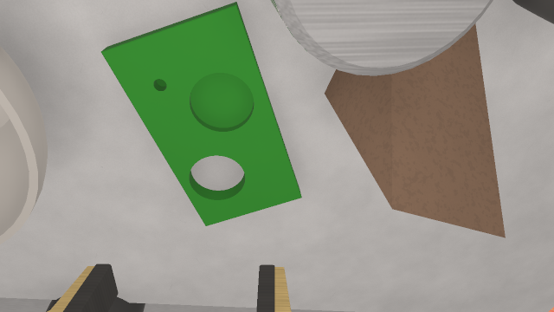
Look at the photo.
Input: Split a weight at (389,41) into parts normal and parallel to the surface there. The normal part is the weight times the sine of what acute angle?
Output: 90 deg
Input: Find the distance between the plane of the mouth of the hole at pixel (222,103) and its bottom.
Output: 6 mm
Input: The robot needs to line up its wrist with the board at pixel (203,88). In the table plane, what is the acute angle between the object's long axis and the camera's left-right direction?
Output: 73 deg
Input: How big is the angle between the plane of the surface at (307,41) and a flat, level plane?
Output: 44 deg
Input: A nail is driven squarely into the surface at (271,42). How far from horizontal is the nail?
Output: 90 deg
